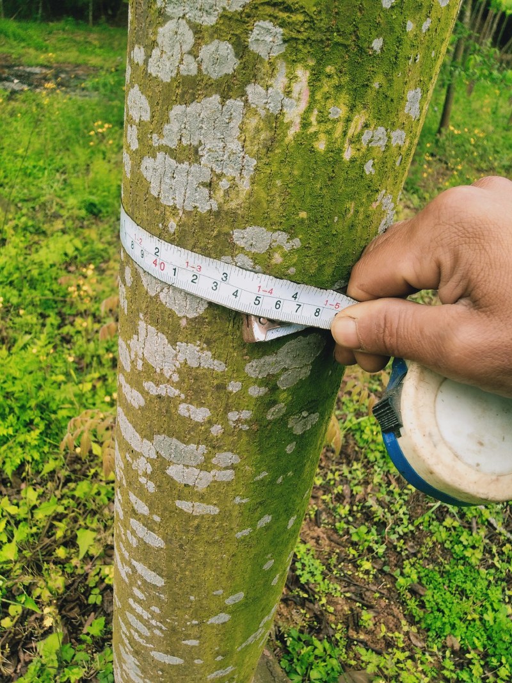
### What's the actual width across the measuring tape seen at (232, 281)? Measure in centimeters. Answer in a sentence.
I'd say 1.6 cm.

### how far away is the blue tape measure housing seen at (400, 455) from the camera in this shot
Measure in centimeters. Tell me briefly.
Somewhere near 26.5 cm.

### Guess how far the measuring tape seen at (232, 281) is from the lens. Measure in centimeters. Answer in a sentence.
It's about 23.6 cm away.

